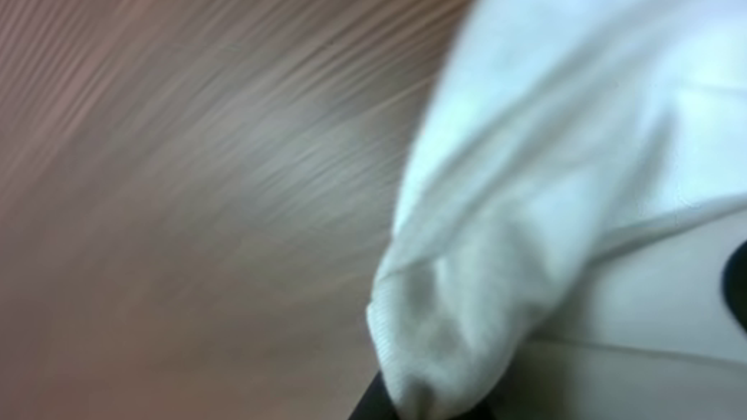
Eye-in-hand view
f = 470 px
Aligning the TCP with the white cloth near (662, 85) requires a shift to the right.
